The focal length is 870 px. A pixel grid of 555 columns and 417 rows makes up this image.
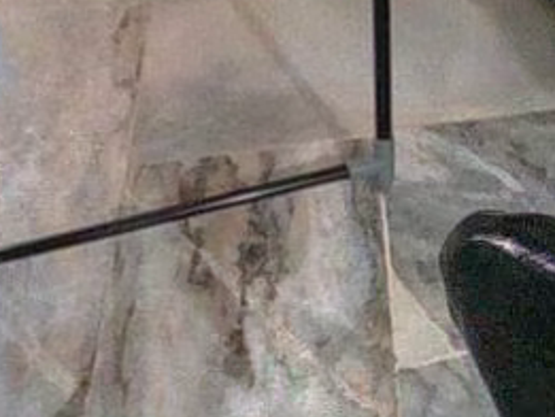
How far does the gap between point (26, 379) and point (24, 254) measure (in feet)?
0.471

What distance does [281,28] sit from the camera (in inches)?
45.32

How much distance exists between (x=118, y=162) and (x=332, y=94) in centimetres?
28.0

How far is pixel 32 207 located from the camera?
96.0 cm

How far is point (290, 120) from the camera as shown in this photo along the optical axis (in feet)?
3.472

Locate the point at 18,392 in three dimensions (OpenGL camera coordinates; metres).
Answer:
(-0.257, -0.183, -0.831)

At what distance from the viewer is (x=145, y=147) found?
1.020 m

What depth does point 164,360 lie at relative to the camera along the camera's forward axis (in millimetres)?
864

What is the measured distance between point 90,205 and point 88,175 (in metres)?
0.043

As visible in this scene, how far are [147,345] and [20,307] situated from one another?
143 millimetres

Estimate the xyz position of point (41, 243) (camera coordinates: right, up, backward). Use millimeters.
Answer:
(-259, -39, -922)

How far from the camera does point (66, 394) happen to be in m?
0.835

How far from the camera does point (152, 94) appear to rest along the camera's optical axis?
3.508 feet

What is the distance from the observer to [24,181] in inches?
38.59

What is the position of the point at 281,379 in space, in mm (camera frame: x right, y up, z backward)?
(2, -169, -865)

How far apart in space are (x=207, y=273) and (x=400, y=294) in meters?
0.202

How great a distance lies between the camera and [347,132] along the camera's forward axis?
105.2 cm

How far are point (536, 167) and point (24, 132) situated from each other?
0.601 meters
